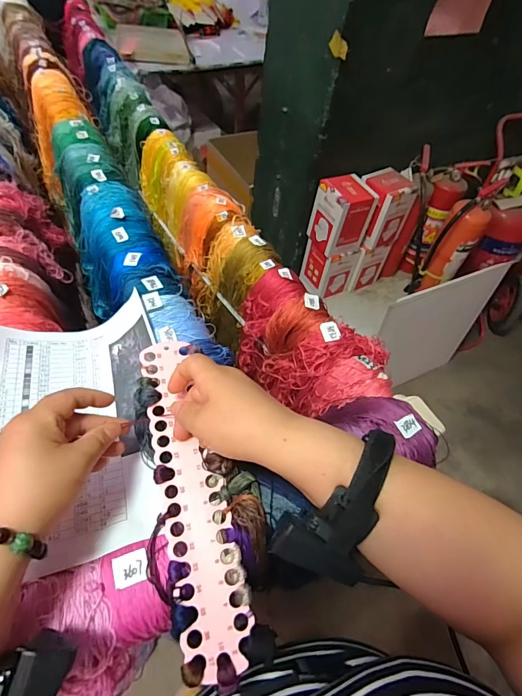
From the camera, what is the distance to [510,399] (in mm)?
1709

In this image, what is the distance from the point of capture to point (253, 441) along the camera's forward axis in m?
0.29

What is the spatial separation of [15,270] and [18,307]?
0.256ft

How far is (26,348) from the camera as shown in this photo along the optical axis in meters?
0.46

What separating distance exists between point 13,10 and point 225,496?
1.61m

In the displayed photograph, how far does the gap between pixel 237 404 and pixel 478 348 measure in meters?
1.84

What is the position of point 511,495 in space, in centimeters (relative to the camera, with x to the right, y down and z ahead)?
(100.0, 58.8, 150.5)

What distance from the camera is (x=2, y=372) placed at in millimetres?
428

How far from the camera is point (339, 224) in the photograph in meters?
1.24

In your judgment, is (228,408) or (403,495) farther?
(228,408)

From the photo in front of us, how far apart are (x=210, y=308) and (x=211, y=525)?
1.809ft

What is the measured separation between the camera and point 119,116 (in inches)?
42.43

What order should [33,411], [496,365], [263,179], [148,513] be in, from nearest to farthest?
[33,411] → [148,513] → [263,179] → [496,365]

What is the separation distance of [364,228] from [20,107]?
1.27 metres

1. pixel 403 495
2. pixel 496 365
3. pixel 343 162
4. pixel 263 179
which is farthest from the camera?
pixel 496 365

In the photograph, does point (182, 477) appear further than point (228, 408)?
Yes

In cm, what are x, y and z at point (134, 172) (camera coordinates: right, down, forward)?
(-35.5, -49.4, 105.9)

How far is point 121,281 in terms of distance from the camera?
0.52m

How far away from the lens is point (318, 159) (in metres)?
1.21

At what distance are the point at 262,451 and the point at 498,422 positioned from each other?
1748 millimetres

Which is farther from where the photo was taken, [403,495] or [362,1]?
[362,1]

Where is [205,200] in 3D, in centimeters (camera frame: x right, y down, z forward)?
(-11.2, -29.6, 75.7)

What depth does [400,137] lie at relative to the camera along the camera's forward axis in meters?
1.27
